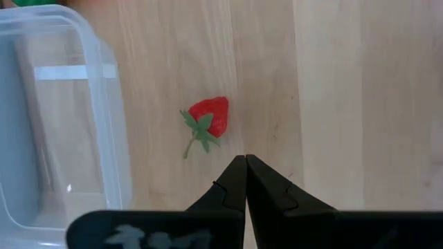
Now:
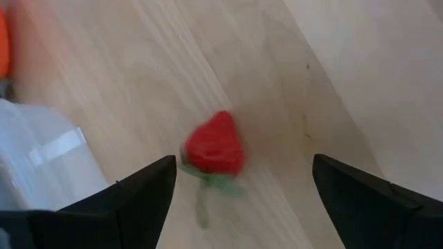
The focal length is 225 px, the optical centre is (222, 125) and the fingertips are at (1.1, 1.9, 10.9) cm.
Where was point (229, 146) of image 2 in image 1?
[220, 119]
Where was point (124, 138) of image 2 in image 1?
[152, 88]
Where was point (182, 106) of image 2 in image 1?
[204, 82]
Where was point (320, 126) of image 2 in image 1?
[284, 134]
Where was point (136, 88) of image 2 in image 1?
[177, 58]
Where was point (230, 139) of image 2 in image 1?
[222, 115]
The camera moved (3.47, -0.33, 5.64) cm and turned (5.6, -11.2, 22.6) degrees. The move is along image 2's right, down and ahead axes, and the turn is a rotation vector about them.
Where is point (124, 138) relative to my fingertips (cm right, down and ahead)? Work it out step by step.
Match in image 1: (152, 88)
Lens distortion: small
With the camera's turn undone = (152, 88) rotated by (-5.6, 11.2, -22.6) degrees = (193, 131)
Parallax in x = 193 - 124 = 69 px
Pixels from centre = 193 - 222 = -29 px
Depth = (focal length × move right - pixels from centre × move ahead) / parallax = (225 × 3.47 - (-29) × 5.64) / 69 = (780.75 - (-163.56)) / 69 = 944.31 / 69 = 13.7 cm
Right of the camera = (x - centre x) × depth / focal length = (124 - 222) × 13.7 / 225 = -6.0 cm
Down from the camera = (y - centre y) × depth / focal length = (138 - 125) × 13.7 / 225 = 0.8 cm
Offset = (right, down, depth) - fingertips = (-6.0, 0.8, 13.7) - (1.1, 1.9, 10.9) = (-7.1, -1.1, 2.8) cm
Between the fingers? no
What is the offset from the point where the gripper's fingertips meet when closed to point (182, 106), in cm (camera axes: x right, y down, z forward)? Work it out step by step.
Match in image 1: (204, 82)
Lens distortion: small
With the camera's turn undone = (204, 82) rotated by (-5.6, 11.2, -22.6) degrees = (236, 106)
Parallax in x = 236 - 182 = 54 px
Pixels from centre = 236 - 222 = 14 px
Depth = (focal length × move right - pixels from centre × move ahead) / parallax = (225 × 3.47 - 14 × 5.64) / 54 = (780.75 - 78.96) / 54 = 701.79 / 54 = 13.0 cm
Right of the camera = (x - centre x) × depth / focal length = (182 - 222) × 13.0 / 225 = -2.3 cm
Down from the camera = (y - centre y) × depth / focal length = (106 - 125) × 13.0 / 225 = -1.1 cm
Offset = (right, down, depth) - fingertips = (-2.3, -1.1, 13.0) - (1.1, 1.9, 10.9) = (-3.4, -3.0, 2.1) cm
Between the fingers? no
